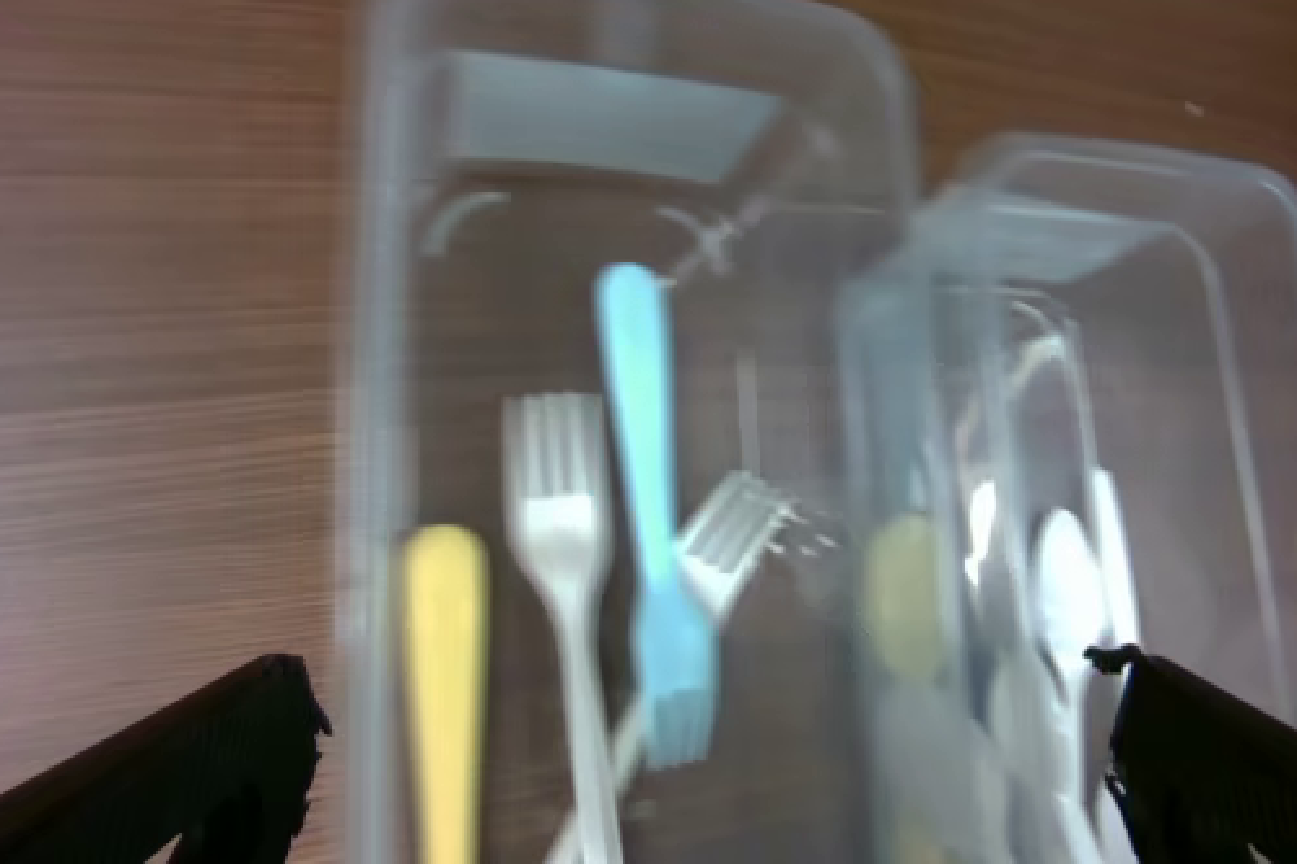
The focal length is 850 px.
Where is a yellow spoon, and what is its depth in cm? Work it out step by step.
Location: (444, 592)
Edges: (408, 695), (483, 695)
Size in the image = 483 - 408 = 75 px
Actual size: about 2.1 cm
Depth = focal length * actual size / size in the image = 850 * 2.1 / 75 = 23.8 cm
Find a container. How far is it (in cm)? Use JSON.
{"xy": [629, 112], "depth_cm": 25.0}
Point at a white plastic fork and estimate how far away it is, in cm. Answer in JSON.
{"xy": [727, 535], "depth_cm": 28.5}
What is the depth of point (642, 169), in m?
0.285
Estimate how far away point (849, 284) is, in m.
0.314
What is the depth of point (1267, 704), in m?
0.353
